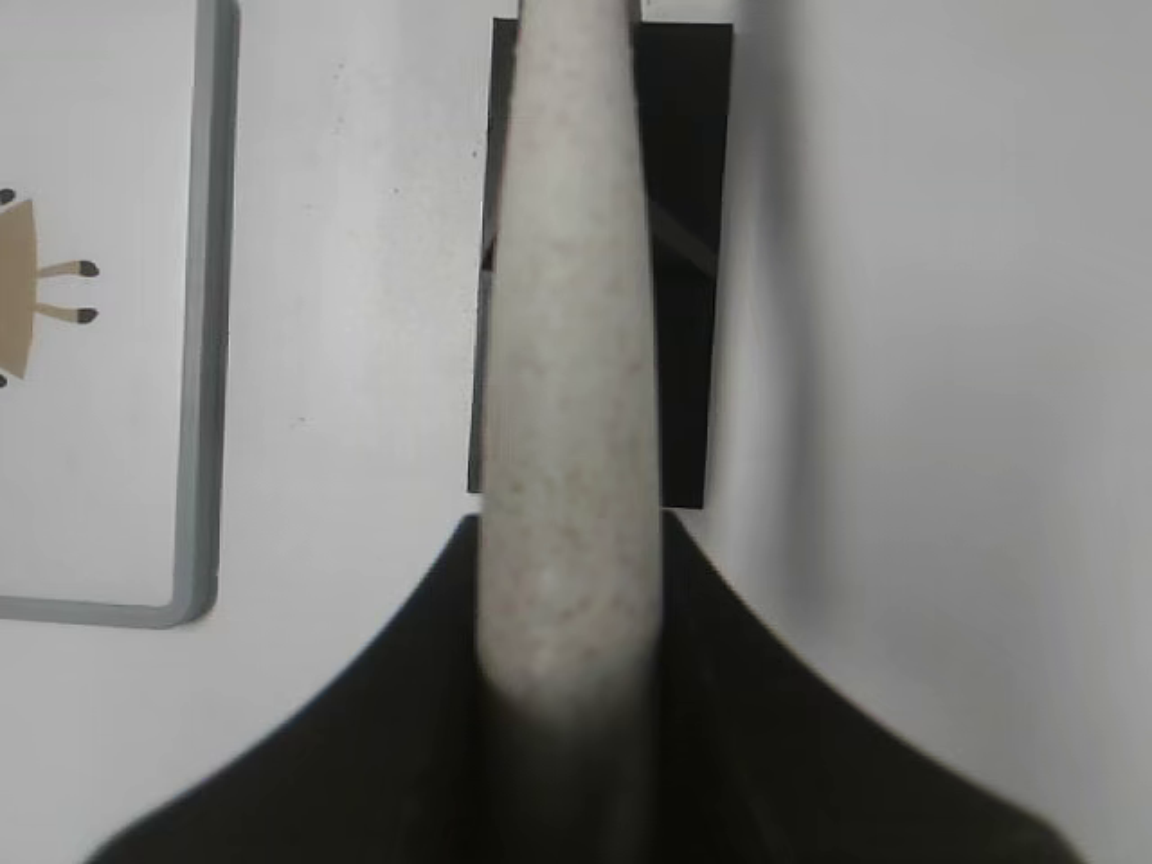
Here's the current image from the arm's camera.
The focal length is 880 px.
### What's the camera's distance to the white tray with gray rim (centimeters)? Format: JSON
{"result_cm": 29.9}

